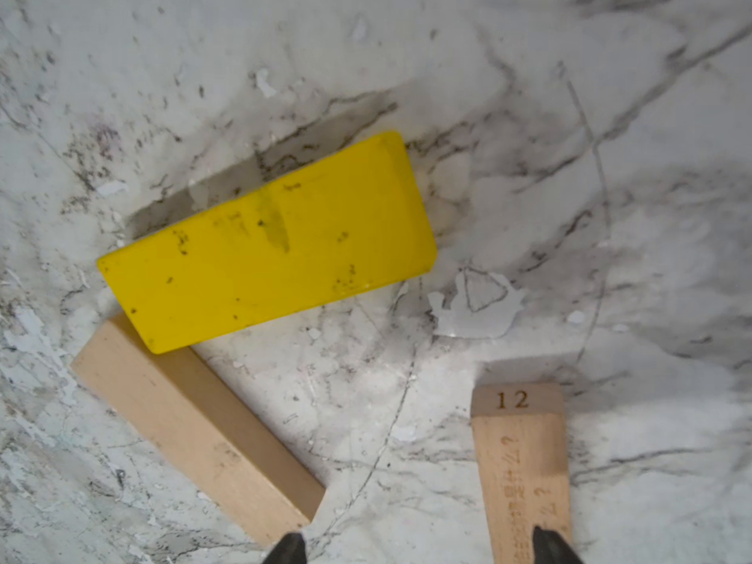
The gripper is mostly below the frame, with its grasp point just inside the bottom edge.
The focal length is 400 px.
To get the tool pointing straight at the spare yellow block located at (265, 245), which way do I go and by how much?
36 millimetres to the left / 61 millimetres up.
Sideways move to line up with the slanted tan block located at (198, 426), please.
70 millimetres to the left.
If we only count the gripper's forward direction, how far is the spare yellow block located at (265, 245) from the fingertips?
Approx. 33 millimetres.
